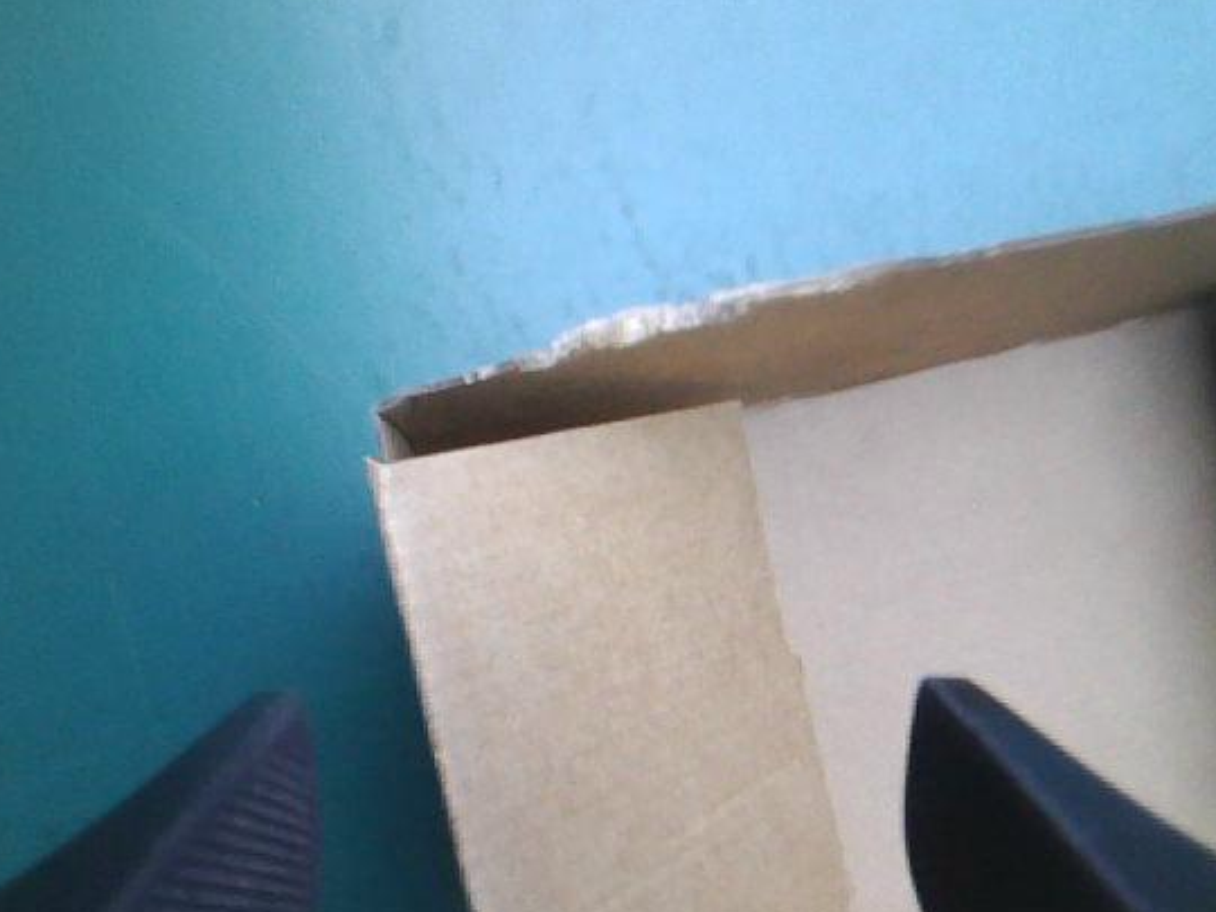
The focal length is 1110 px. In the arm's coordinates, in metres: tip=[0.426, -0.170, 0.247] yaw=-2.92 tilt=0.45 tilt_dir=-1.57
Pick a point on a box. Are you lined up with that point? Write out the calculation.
Box: at (1059, 404)
Where the gripper would land: (544, 650)
Error right in the picture ≈ 0.135 m
Error up in the picture ≈ 0.060 m
Picture right, in the arm's axes = (cos(yaw), sin(yaw)) = (cos(-2.92), sin(-2.92)) = (-0.976, -0.220)
Picture up, in the arm's axes = (-sin(yaw), cos(yaw)) = (0.220, -0.976)
Move = error right * picture right + error up * picture up = 0.135 * (-0.976, -0.220) + 0.060 * (0.220, -0.976) = (-0.119, -0.088) m
Target = tip + move = (0.426, -0.170) + (-0.119, -0.088) = (0.307, -0.258) m
Distance to move = sqrt((-0.119)^2 + (-0.088)^2) = 0.148 m
Lined up (within 0.02 m)? 0.148 >= 0.02, so no
